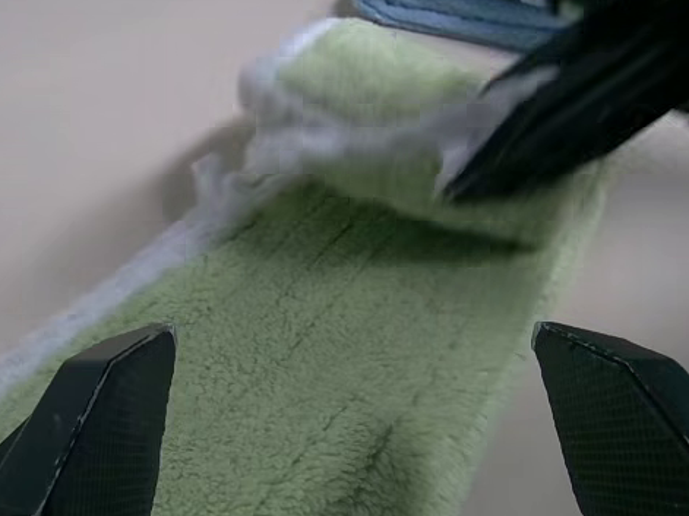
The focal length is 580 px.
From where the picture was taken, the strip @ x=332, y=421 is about 132 mm away.
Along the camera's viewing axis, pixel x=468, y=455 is 131 mm out.
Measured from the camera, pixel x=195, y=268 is 166 mm away.
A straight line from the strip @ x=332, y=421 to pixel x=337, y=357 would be 20 mm long.
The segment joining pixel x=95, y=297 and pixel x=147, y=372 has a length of 77 mm.
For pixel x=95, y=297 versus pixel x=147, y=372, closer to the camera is pixel x=147, y=372.
